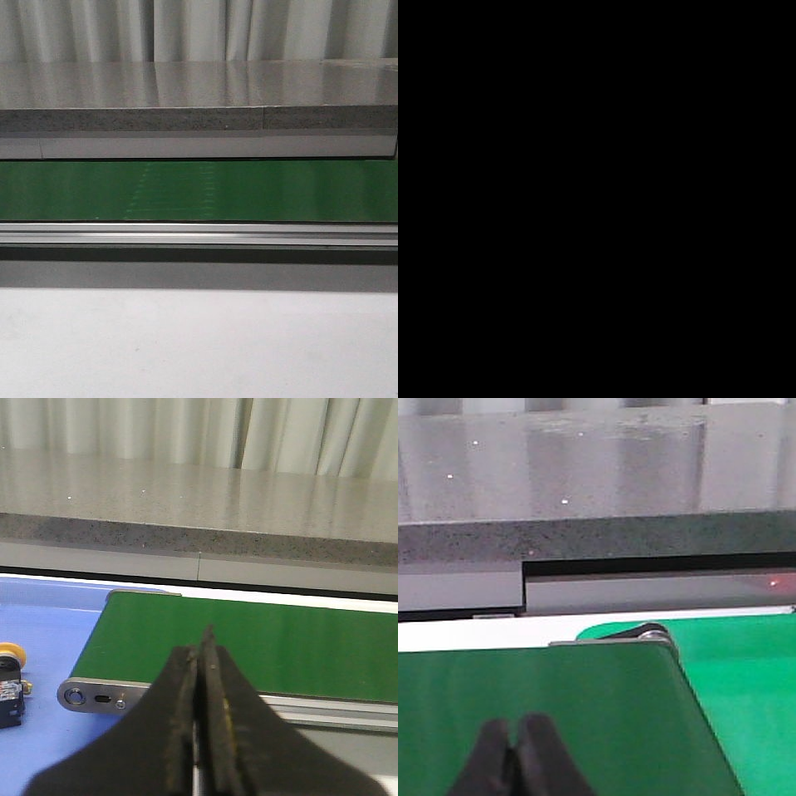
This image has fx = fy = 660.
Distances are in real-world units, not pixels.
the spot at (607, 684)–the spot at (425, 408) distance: 877 mm.
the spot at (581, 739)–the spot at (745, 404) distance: 971 mm.
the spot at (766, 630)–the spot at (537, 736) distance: 452 mm.
